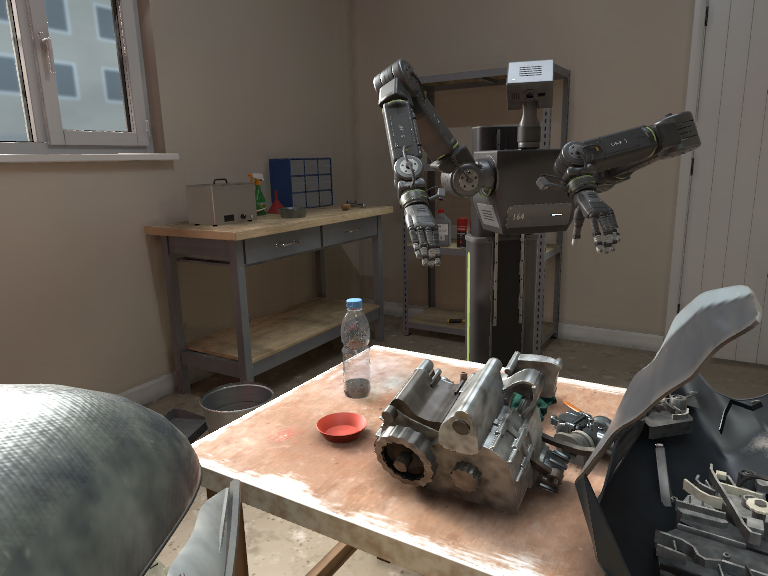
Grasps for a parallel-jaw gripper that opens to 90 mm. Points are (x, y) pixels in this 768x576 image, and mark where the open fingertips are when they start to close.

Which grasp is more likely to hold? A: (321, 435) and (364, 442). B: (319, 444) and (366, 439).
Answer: B

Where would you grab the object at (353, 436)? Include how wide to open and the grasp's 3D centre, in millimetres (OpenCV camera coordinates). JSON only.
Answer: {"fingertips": [[318, 442], [366, 439]], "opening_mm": 87, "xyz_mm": [-76, 280, 1021]}

